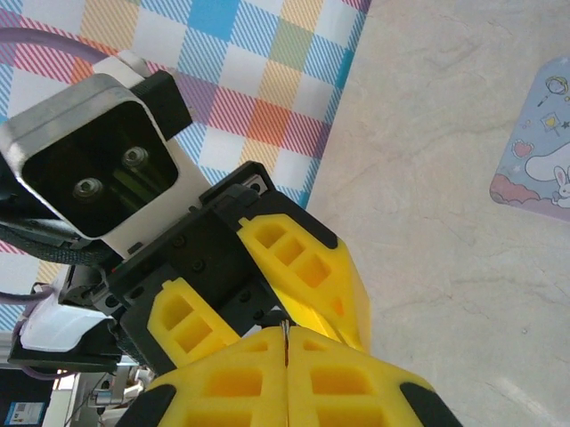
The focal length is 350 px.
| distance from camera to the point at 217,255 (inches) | 6.3 |
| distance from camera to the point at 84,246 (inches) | 8.2 |
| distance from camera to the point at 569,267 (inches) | 12.5 |
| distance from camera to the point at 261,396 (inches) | 2.4 |
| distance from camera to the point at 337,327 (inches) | 4.3 |
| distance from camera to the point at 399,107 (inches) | 22.8 |
